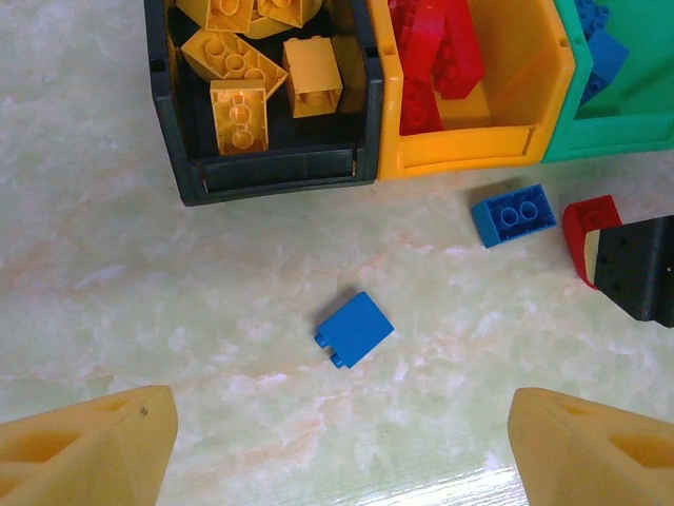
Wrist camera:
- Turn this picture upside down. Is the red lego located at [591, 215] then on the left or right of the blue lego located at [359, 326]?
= left
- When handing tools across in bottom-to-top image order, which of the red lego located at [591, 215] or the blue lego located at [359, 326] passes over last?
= the red lego
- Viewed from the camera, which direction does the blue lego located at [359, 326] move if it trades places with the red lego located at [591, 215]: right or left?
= right
